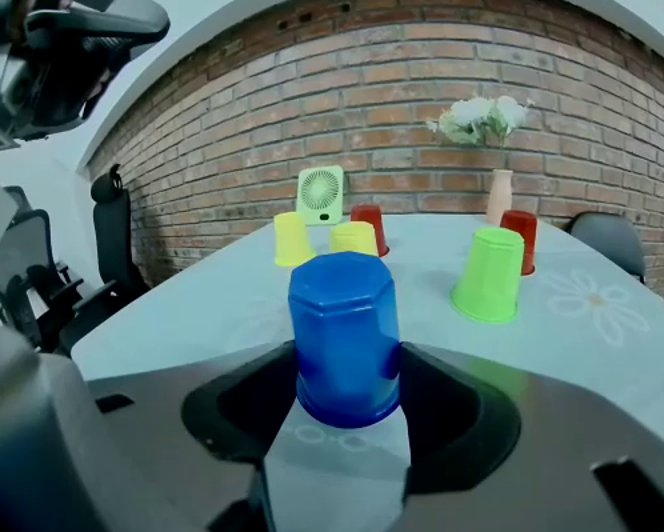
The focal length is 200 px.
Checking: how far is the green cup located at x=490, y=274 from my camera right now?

~14.5 cm

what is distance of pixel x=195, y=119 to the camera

~57.8 cm

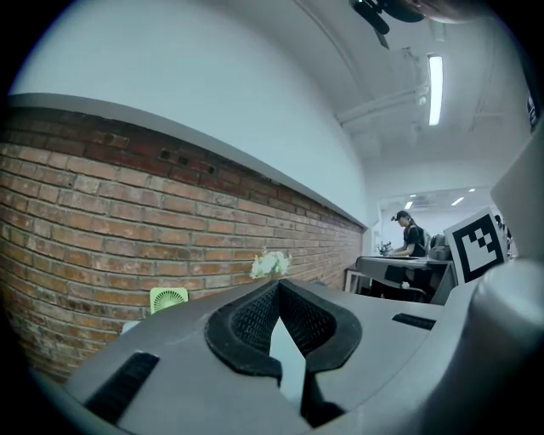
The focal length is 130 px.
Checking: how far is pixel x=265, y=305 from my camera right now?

~8.6 cm

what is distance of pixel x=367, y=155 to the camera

~242.0 cm

